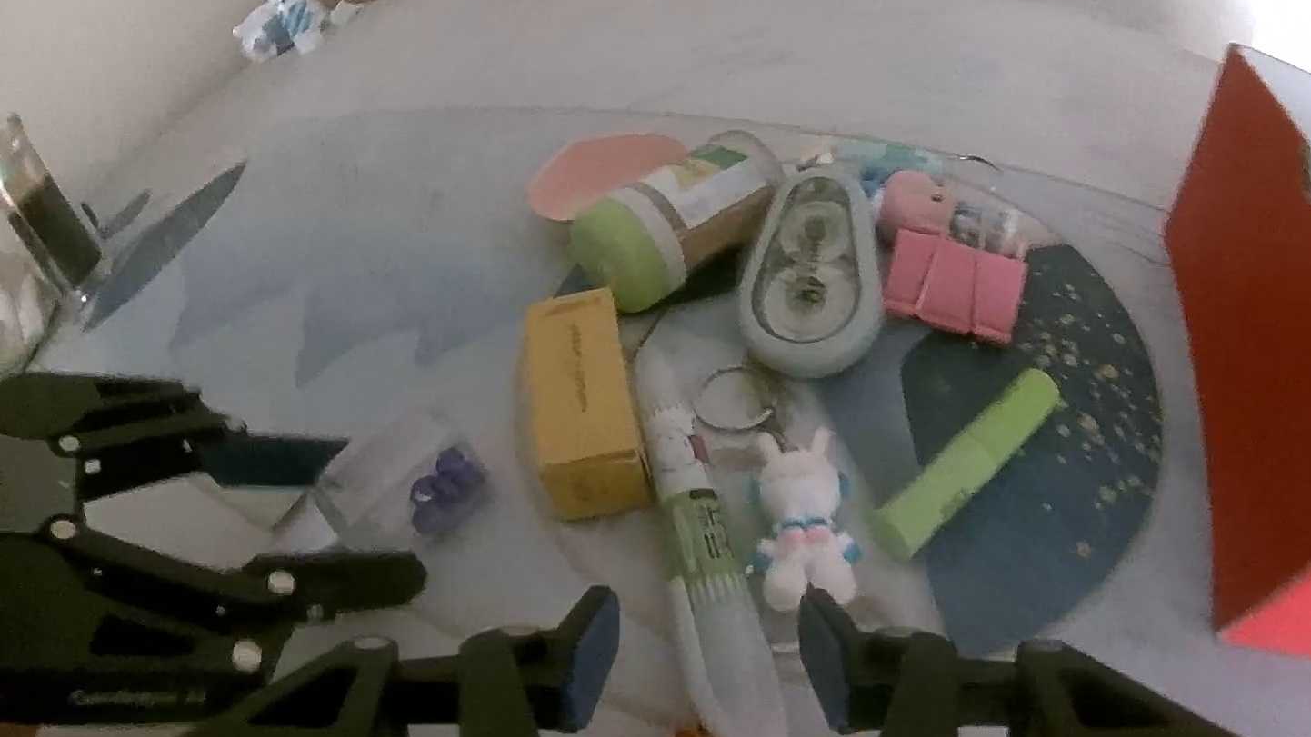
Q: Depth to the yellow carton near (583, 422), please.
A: 19.3 centimeters.
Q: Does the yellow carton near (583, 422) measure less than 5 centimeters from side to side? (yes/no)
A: Yes.
